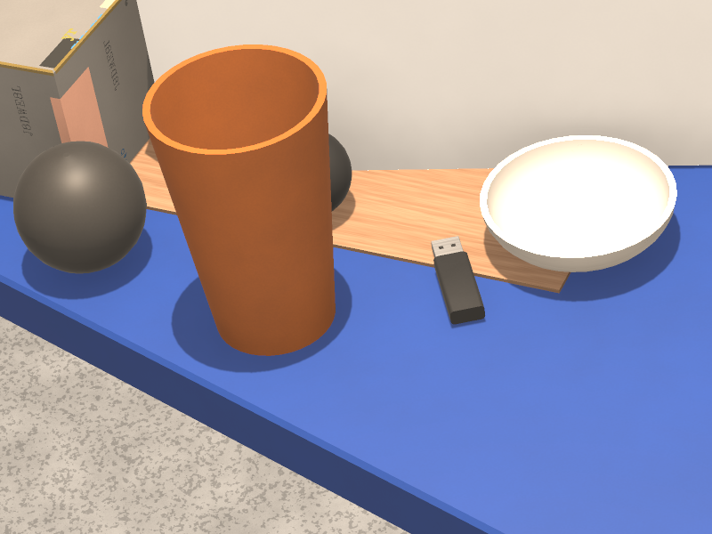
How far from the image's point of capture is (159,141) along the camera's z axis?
2.655ft

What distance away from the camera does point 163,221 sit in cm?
95.3

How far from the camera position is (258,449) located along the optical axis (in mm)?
870

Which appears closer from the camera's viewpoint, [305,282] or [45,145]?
[305,282]

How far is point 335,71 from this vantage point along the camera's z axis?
3.043 feet

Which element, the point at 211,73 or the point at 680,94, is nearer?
the point at 211,73

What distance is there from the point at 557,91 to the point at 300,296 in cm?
15.2

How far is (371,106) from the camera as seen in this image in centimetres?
93.7

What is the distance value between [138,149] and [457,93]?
15.9cm

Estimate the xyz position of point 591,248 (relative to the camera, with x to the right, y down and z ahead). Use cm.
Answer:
(9.8, -0.8, 89.5)

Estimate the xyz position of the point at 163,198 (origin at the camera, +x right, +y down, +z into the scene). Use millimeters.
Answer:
(-86, -31, 963)

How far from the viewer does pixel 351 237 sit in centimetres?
92.6

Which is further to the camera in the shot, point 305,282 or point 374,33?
point 374,33

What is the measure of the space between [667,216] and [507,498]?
14.9 centimetres

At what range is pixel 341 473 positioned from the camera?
0.84 metres

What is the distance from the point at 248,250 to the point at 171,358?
0.07 m

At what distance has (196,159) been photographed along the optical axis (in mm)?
802
